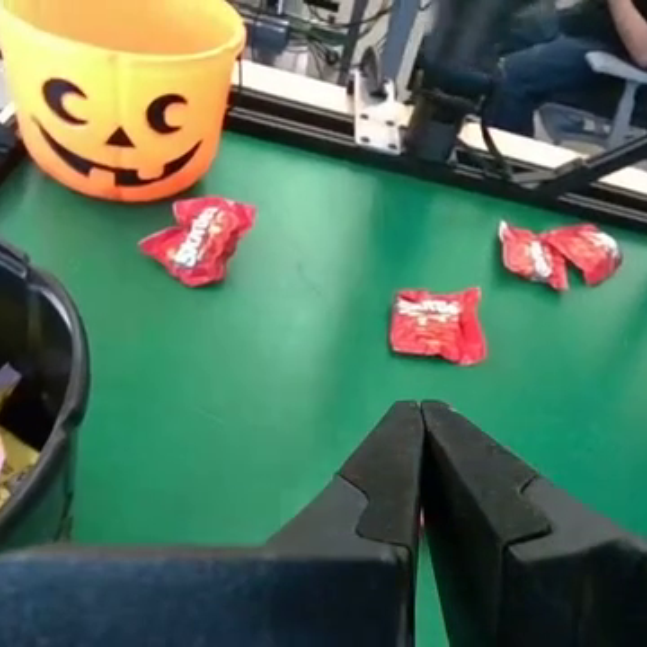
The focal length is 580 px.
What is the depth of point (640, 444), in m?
0.445
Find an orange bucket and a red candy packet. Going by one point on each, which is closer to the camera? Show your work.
Orange bucket: pixel (117, 65), depth ≈ 37.3 cm
Red candy packet: pixel (193, 248), depth ≈ 42.9 cm
Depths: 37.3 < 42.9
Answer: orange bucket
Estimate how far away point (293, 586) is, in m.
0.035
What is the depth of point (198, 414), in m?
0.359
